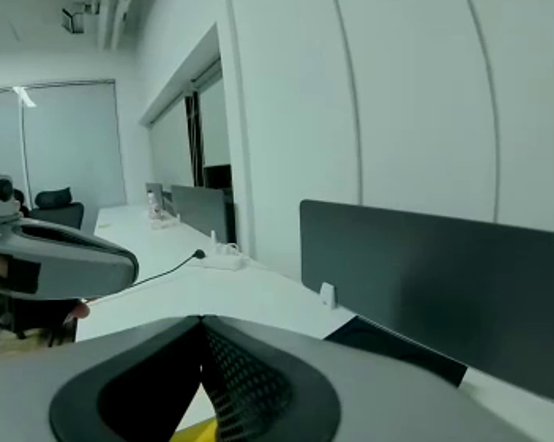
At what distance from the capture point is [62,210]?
1.419m

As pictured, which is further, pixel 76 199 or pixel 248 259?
pixel 76 199

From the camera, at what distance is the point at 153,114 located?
2.170 metres

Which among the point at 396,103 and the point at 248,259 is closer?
the point at 396,103

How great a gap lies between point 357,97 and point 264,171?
425mm

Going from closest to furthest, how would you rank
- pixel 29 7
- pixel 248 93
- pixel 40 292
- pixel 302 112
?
pixel 40 292 < pixel 302 112 < pixel 248 93 < pixel 29 7

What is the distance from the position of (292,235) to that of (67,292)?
0.758 m

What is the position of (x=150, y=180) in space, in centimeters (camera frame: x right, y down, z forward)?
(-157.3, -50.7, 268.6)

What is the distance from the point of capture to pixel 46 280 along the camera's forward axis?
90mm

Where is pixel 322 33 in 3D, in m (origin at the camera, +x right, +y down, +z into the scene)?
(0.157, -0.501, 0.568)

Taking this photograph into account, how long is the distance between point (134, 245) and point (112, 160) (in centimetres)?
199.3

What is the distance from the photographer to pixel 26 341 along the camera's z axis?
3.335ft

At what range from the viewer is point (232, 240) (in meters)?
1.035

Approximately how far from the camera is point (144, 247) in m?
1.031

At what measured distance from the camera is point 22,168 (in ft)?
5.319

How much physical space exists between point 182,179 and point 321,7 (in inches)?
67.83

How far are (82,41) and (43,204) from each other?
2.202m

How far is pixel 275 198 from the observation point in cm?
86.9

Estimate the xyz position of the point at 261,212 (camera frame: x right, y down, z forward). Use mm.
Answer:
(-60, -34, 949)

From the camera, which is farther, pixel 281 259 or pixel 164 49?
pixel 164 49

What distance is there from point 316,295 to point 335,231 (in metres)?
0.204

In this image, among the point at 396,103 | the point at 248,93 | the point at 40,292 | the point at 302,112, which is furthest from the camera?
the point at 248,93

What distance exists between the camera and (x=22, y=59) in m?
1.342
